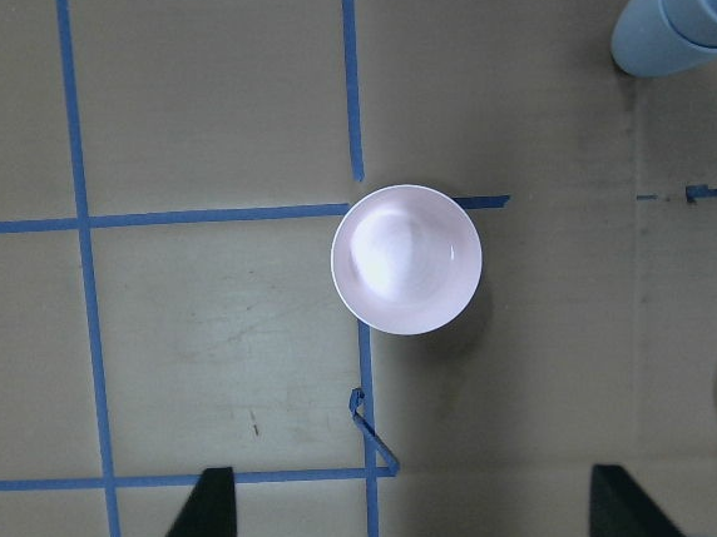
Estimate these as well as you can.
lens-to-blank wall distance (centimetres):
No blank wall in view.
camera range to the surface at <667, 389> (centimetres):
50.5
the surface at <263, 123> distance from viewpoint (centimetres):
49.0
